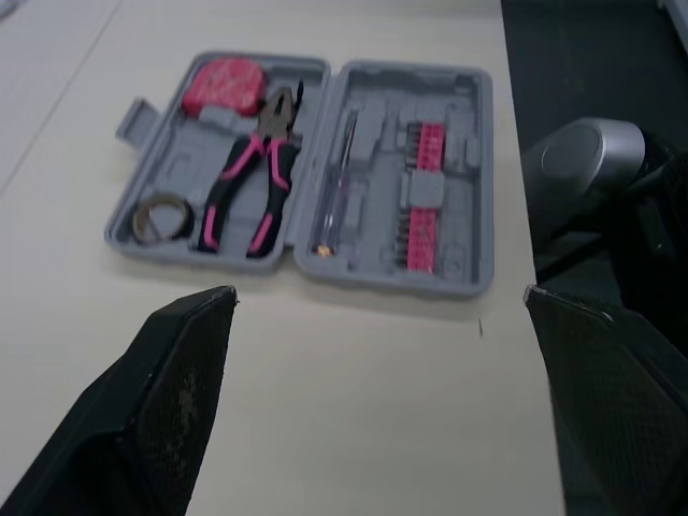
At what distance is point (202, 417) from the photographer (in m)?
0.078

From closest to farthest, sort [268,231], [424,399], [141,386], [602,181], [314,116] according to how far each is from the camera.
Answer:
[141,386] → [424,399] → [268,231] → [314,116] → [602,181]

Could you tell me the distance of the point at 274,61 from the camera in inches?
14.13

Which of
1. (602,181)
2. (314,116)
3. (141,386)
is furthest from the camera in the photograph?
(602,181)

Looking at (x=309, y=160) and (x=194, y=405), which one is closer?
(x=194, y=405)

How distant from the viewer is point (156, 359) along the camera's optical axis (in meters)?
0.065

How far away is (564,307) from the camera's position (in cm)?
8.6

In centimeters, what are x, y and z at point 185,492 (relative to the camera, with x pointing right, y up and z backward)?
(-2.7, -3.9, -7.0)

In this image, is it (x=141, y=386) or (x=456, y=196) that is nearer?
(x=141, y=386)

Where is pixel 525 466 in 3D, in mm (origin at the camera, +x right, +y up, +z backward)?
(92, -107, -216)

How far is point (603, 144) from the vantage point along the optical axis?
0.374m

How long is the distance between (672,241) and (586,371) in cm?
29.5

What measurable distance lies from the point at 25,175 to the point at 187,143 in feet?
0.452

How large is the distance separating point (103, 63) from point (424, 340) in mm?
397

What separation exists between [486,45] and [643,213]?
197 millimetres

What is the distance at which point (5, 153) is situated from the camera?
350 millimetres

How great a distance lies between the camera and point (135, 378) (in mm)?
61

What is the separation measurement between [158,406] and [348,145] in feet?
0.897

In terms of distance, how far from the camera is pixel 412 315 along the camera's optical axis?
0.255 m

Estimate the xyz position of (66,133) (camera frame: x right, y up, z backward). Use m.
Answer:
(-0.238, 0.105, -0.355)

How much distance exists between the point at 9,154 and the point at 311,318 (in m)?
0.303

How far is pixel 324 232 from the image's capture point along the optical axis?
0.900ft

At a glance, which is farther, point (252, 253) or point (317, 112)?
point (317, 112)
